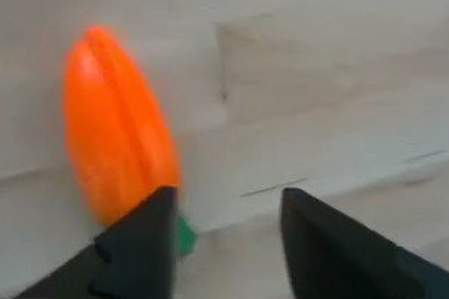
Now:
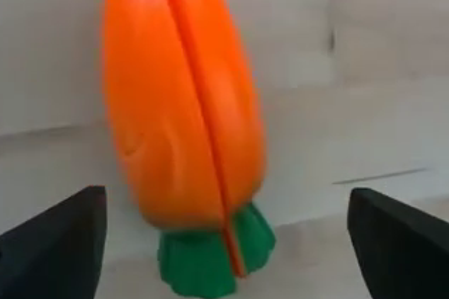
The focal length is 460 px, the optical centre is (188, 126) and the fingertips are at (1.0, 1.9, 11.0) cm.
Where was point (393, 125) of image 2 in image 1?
[277, 148]
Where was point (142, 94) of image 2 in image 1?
[94, 143]
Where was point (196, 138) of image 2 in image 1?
[134, 170]
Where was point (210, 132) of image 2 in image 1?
[141, 163]
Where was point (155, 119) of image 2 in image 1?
[105, 159]
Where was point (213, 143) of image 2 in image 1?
[143, 170]
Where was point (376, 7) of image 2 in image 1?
[252, 69]
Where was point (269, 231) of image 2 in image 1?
[194, 236]
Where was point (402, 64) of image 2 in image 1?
[276, 105]
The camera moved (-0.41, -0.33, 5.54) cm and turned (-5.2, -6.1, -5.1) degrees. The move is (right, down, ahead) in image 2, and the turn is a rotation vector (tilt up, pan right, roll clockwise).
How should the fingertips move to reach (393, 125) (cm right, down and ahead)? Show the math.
Same point in image 1: (277, 148)
Lens distortion: small
Without the rotation = (277, 148) rotated by (5.2, 6.1, 5.1) degrees = (328, 117)
Disparity in x = 328 - 393 = -65 px
Pixels from centre = 328 - 188 = 140 px
Depth = (focal length · move right - pixels from centre · move ahead) / disparity = (460 · (-0.41) - 140 · 5.54) / (-65) = (-188.6 - 775.6) / (-65) = -964.2 / (-65) = 14.8 cm
Right of the camera = (x - centre x) · depth / focal length = (393 - 188) · 14.8 / 460 = 6.6 cm
Down from the camera = (y - centre y) · depth / focal length = (125 - 126) · 14.8 / 460 = 0.0 cm
Offset = (right, down, depth) - fingertips = (6.6, 0.0, 14.8) - (1.0, 1.9, 11.0) = (5.6, -1.9, 3.8) cm
Between the fingers? no
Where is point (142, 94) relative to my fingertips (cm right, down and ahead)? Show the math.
Same point in image 1: (94, 143)
Lens distortion: small
Without the rotation = (94, 143) rotated by (5.2, 6.1, 5.1) degrees = (145, 95)
Disparity in x = 145 - 142 = 3 px, too small to triangulate
Estimated depth ≈ 10.1 cm
Right of the camera = (x - centre x) · depth / focal length = (142 - 188) · 10.1 / 460 = -1.0 cm
Down from the camera = (y - centre y) · depth / focal length = (94 - 126) · 10.1 / 460 = -0.7 cm
Offset = (right, down, depth) - fingertips = (-1.0, -0.7, 10.1) - (1.0, 1.9, 11.0) = (-2.0, -2.6, -0.9) cm
Between the fingers? no
